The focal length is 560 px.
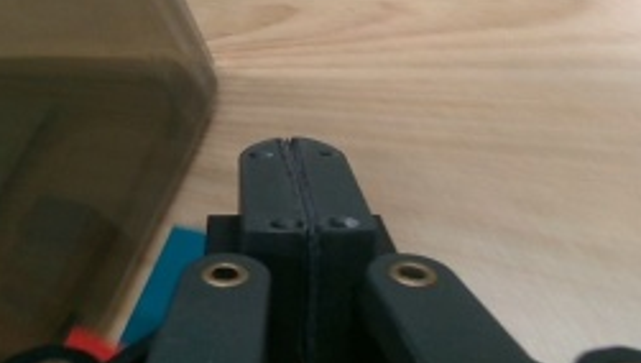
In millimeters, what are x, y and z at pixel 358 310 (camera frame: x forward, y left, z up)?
(79, -5, -18)

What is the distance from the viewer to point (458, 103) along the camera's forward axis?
0.478 feet

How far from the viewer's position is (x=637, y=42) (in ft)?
0.453

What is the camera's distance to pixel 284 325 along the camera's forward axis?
82mm

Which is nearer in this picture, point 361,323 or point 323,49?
point 361,323

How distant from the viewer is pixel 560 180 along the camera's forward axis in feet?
0.416

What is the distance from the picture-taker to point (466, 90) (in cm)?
14.7

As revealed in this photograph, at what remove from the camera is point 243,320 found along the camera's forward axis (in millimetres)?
62

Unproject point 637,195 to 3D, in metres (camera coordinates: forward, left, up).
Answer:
(0.120, -0.062, -0.002)

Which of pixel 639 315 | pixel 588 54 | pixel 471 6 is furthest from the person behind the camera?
pixel 471 6

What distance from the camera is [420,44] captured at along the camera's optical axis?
0.160m

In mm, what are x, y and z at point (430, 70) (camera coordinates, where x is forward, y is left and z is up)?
(154, -29, 30)

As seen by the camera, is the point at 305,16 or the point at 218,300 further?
the point at 305,16

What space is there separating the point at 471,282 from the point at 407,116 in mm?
47

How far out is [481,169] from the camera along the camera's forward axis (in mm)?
134

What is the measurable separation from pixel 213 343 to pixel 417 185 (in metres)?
0.087

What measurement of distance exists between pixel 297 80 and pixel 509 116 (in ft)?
0.200

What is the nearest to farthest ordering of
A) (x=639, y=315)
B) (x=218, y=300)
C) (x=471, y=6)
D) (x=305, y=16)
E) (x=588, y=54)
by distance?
(x=218, y=300) < (x=639, y=315) < (x=588, y=54) < (x=471, y=6) < (x=305, y=16)

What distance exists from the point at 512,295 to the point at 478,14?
0.265ft

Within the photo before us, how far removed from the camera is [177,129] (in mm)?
152

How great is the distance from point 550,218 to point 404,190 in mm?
31

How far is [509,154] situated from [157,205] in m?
0.090

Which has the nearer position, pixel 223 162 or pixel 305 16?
pixel 223 162
